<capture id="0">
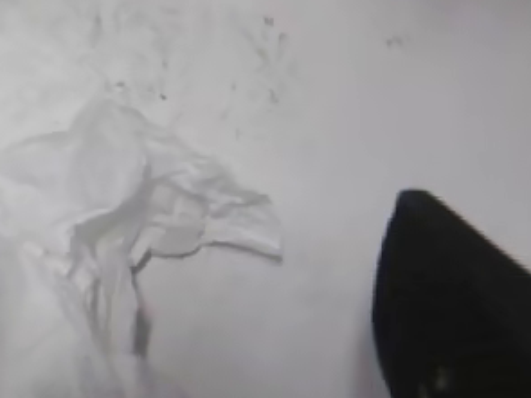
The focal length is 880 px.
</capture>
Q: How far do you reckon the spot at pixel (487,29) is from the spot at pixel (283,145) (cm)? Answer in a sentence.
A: I'd say 5 cm.
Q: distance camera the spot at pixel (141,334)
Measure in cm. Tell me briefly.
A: 16 cm from the camera.
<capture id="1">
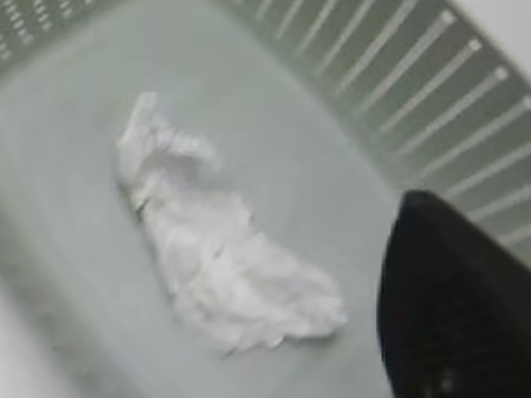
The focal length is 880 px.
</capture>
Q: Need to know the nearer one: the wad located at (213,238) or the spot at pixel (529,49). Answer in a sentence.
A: The wad located at (213,238) sits closer.
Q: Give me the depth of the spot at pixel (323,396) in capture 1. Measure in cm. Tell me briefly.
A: Approximately 30 cm.
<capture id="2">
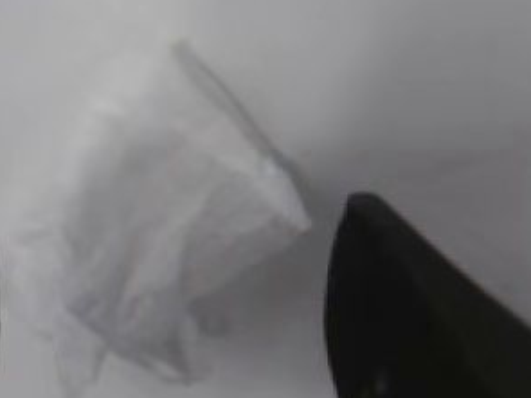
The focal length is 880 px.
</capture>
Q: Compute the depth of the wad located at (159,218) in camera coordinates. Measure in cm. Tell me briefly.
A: 18 cm.
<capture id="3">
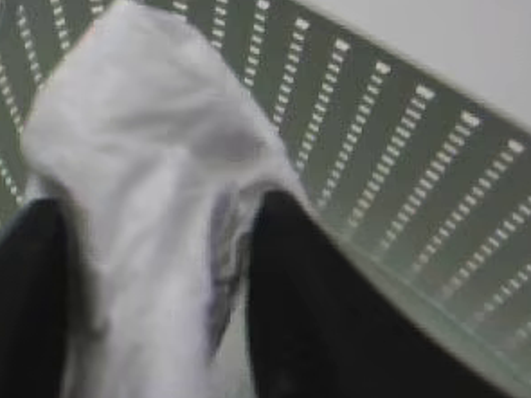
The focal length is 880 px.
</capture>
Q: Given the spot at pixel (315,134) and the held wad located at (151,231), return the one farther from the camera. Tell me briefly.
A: The spot at pixel (315,134), I'd say.
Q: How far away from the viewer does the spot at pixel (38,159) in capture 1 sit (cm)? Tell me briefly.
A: Approximately 31 cm.
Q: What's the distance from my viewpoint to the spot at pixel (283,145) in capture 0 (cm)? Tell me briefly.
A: Around 17 cm.
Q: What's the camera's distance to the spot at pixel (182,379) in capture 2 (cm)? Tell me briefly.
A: Maybe 20 cm.
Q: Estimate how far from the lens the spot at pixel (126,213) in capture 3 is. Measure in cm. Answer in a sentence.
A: That's 12 cm.
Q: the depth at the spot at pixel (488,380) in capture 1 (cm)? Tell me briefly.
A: About 10 cm.
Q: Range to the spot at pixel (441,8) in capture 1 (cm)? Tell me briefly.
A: 26 cm.
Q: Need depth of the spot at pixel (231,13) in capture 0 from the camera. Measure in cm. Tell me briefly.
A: Roughly 17 cm.
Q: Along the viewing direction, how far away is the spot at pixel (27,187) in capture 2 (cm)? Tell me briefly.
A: Somewhere near 19 cm.
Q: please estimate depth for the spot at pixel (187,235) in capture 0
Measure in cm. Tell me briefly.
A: 16 cm from the camera.
